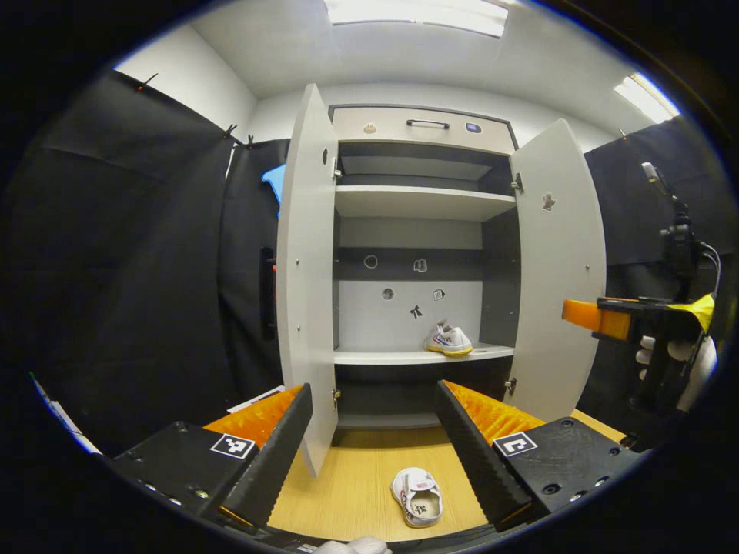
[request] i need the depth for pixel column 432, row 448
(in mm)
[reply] 486
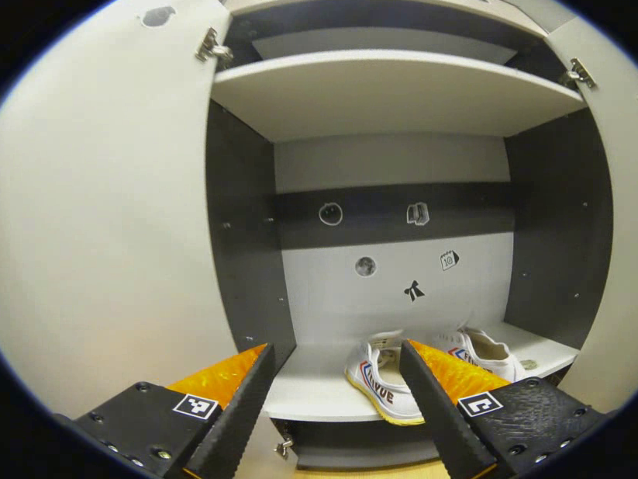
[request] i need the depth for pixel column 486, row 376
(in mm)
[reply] 80
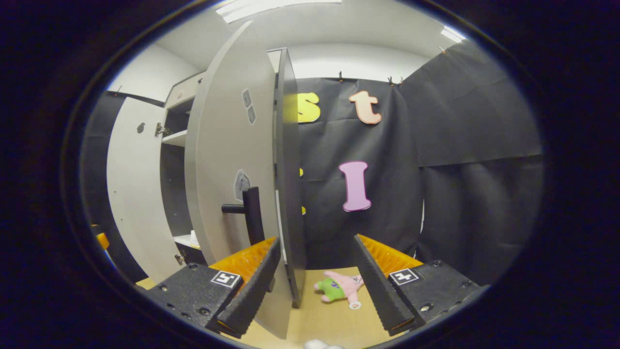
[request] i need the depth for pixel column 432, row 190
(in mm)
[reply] 696
